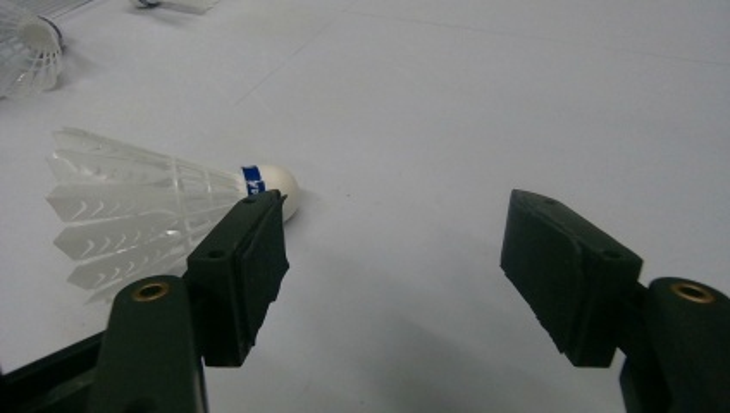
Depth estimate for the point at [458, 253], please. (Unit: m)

Maybe 0.148 m.

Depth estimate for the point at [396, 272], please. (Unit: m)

Maybe 0.144 m.

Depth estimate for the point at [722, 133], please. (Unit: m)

Maybe 0.182 m.

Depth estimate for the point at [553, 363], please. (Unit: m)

Maybe 0.119 m.

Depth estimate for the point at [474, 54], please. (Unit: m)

Maybe 0.244 m.

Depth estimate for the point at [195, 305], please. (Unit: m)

Maybe 0.068 m.

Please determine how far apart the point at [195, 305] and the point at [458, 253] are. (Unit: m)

The distance is about 0.105 m.

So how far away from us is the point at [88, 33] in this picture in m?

I'd say 0.311 m.

